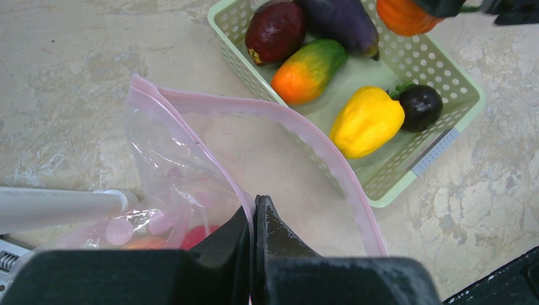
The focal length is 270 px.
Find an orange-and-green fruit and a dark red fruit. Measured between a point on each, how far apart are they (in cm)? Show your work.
Orange-and-green fruit: at (309, 70), depth ~ 33.6 cm
Dark red fruit: at (275, 30), depth ~ 33.1 cm
Offset in the image plane ~ 6.3 cm
Depth offset = 33.6 - 33.1 = 0.5 cm
Total distance = sqrt(offset in the image plane**2 + depth offset**2) = sqrt(6.3**2 + 0.5**2) = 6.3 cm
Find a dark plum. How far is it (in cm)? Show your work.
Location: (419, 107)
Edges: (409, 83), (427, 128)
Apparent span = sqrt((427 - 409)**2 + (128 - 83)**2) = 48 px
Physical span ~ 6.3 cm
Depth = focal length * physical span / apparent span = 270 * 6.3 / 48 = 35.4 cm
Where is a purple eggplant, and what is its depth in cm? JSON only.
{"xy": [340, 22], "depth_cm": 35.3}
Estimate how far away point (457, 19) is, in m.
0.453
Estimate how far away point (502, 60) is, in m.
0.449
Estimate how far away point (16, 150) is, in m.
0.330
